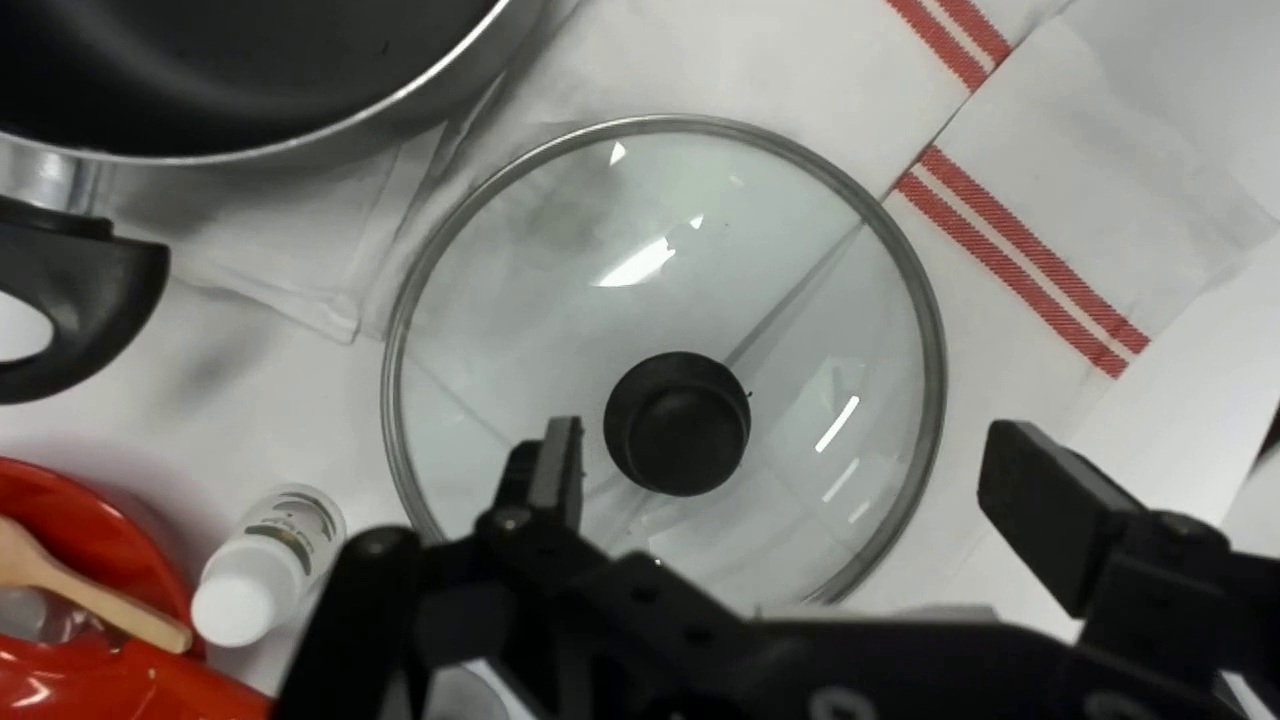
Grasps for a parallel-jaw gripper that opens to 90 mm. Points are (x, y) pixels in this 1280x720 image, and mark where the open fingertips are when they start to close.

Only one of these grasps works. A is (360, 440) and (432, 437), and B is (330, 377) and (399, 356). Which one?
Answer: A

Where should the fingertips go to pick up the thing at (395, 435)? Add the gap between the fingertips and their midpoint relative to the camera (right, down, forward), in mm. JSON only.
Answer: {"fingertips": [[367, 456], [429, 442]], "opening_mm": 29, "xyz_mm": [-110, 39, 330]}

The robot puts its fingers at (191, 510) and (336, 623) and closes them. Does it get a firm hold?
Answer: Yes

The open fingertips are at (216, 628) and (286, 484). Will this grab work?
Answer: Yes

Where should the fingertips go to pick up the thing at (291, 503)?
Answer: [[207, 520], [331, 605]]

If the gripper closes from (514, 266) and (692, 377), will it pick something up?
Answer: No

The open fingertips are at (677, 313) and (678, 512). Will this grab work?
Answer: Yes

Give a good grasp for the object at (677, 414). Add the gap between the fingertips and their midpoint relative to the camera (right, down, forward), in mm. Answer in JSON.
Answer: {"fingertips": [[582, 446], [764, 381]], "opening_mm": 82, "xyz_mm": [13, 22, 309]}

